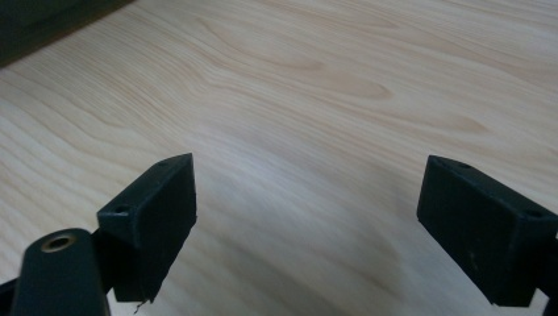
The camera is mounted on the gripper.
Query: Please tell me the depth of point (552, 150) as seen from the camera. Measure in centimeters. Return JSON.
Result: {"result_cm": 13.4}
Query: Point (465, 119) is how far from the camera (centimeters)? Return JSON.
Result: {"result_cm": 14.6}
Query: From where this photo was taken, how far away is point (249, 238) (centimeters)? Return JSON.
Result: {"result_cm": 11.5}
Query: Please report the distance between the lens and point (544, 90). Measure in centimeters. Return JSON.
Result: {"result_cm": 15.6}
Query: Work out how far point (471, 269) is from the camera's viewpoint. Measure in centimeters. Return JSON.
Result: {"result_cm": 7.4}
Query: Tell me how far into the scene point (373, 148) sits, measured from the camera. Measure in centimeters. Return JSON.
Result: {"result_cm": 13.8}
